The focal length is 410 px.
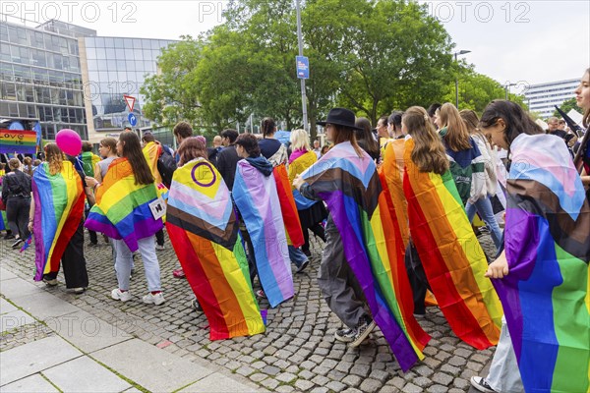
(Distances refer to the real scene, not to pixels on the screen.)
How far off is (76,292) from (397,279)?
14.6 feet

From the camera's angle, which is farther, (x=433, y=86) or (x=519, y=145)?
(x=433, y=86)

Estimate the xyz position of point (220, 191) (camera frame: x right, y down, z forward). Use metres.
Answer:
(-0.75, -0.05, 4.18)

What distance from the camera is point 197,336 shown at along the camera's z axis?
3.96 meters

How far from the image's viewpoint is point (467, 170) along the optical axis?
4355mm

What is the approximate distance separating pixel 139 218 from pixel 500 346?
12.5 ft

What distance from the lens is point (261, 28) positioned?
1912cm

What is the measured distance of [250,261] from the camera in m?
4.94

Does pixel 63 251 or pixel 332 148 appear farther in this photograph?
pixel 63 251

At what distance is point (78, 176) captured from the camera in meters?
5.59

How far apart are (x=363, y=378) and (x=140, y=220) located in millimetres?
3068

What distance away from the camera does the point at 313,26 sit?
19531mm

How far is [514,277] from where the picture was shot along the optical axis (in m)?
2.25

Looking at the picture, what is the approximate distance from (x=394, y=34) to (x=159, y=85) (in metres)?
15.9

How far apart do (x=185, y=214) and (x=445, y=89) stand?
21.2m

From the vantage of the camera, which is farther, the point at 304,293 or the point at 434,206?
the point at 304,293

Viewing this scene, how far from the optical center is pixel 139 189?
4809 millimetres

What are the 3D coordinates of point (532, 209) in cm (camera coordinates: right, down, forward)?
(125, 7, 218)

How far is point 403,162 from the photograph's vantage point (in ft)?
12.1

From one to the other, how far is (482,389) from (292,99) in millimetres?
16636

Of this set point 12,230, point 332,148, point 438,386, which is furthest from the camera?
point 12,230

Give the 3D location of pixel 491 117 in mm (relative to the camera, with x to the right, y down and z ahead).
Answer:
(1286, -519, 2709)

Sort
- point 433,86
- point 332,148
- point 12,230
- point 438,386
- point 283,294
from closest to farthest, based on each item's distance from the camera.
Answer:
point 438,386 → point 332,148 → point 283,294 → point 12,230 → point 433,86
